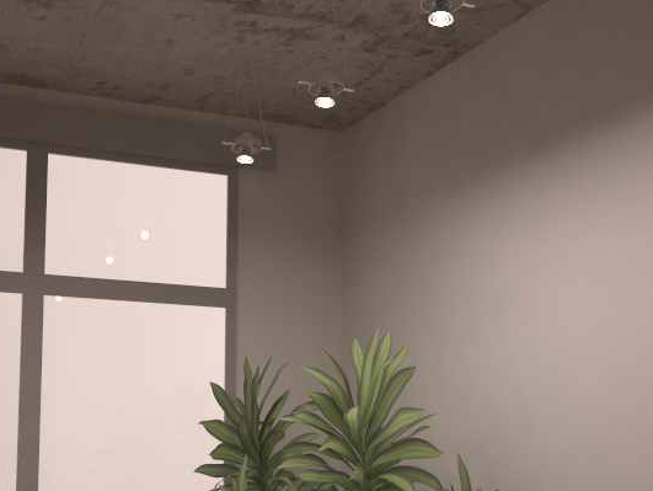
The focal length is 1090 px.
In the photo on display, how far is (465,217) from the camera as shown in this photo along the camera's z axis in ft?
15.6

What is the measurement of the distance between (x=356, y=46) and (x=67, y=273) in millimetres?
1730

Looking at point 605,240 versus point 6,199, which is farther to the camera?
point 6,199

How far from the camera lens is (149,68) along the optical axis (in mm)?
5061

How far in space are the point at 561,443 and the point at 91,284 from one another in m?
2.41

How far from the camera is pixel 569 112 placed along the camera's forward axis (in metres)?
4.17

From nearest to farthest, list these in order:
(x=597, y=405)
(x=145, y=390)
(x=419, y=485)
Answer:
(x=597, y=405), (x=419, y=485), (x=145, y=390)

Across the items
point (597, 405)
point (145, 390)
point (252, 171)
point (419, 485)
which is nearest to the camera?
point (597, 405)

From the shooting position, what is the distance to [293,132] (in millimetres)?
5862

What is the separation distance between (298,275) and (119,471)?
54.9 inches

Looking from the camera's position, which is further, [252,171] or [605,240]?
[252,171]

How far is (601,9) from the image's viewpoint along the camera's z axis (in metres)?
4.07

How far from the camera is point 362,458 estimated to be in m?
3.96

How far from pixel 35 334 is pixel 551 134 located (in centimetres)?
251

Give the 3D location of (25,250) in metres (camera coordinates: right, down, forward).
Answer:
(-1.42, 0.02, 5.12)

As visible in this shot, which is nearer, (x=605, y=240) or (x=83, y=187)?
(x=605, y=240)

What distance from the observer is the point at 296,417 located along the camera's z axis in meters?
4.00

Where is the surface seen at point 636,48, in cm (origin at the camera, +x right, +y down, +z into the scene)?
(107, -67, 387)

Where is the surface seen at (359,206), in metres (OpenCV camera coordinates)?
(0.17, -0.20, 5.71)

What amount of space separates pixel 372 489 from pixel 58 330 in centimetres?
187

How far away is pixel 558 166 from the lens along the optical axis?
420 cm

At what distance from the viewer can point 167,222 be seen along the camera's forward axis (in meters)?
5.46

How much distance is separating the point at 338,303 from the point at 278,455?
45.1 inches
